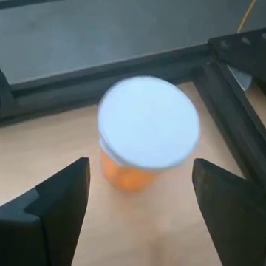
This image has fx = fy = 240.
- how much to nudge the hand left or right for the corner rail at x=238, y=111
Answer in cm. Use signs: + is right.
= +7.4
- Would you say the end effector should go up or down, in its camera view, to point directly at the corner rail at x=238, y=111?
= up
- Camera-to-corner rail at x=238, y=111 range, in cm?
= 16.9
